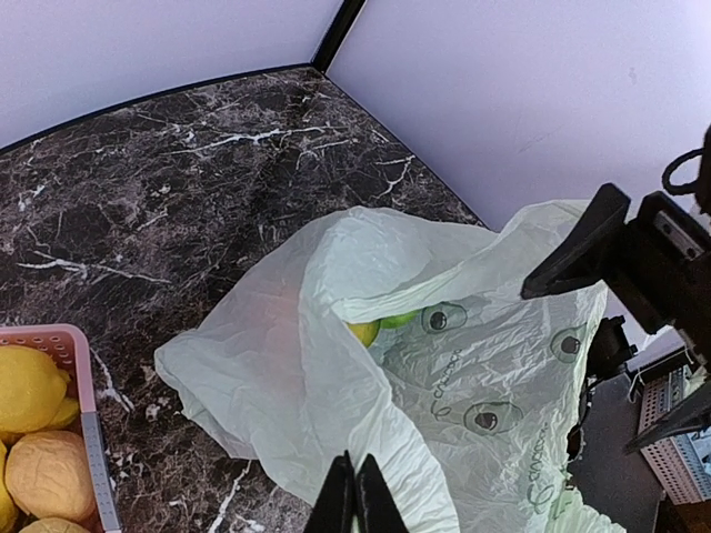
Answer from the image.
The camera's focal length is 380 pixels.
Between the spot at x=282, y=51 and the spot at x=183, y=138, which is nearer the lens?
the spot at x=183, y=138

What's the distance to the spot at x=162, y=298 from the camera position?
approx. 0.348 metres

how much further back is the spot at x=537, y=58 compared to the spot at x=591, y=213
approx. 0.361 metres

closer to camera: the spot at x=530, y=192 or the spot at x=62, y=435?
the spot at x=62, y=435

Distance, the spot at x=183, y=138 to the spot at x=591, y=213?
approx. 0.482 metres

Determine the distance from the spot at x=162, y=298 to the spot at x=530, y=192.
approx. 0.644 metres

